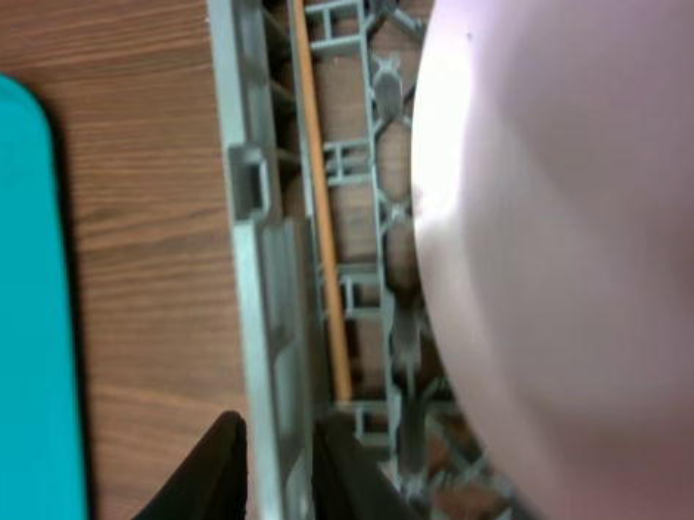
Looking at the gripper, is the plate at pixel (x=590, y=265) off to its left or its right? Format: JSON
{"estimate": "right"}
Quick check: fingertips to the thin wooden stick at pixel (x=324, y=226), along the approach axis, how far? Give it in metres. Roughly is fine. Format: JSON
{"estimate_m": 0.16}
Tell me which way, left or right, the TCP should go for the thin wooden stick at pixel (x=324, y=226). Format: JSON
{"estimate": "right"}
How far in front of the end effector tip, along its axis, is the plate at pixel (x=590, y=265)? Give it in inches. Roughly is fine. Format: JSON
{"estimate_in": 5}
